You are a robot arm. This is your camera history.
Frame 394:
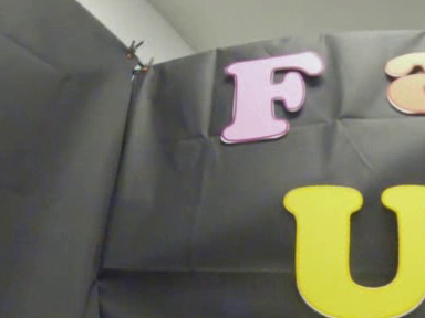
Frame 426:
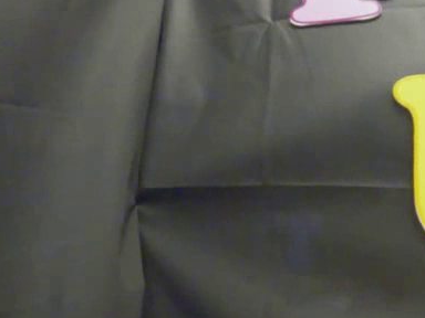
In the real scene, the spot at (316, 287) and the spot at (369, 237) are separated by 0.131 meters, point to point.
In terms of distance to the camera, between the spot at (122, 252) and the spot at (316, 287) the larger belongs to the spot at (122, 252).
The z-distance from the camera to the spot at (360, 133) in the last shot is 0.546 meters.
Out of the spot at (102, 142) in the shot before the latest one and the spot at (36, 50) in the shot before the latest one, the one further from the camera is the spot at (102, 142) in the shot before the latest one.
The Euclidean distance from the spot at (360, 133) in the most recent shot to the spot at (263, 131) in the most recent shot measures 0.174 meters.
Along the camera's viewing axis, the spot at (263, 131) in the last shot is 0.638 meters out.
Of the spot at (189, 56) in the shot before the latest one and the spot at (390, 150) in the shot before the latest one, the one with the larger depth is the spot at (189, 56) in the shot before the latest one.
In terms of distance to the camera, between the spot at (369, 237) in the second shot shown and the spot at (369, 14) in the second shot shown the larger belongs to the spot at (369, 14) in the second shot shown.
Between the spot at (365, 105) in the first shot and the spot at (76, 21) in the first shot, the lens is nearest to the spot at (365, 105) in the first shot.
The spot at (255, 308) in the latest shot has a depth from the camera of 0.563 meters.
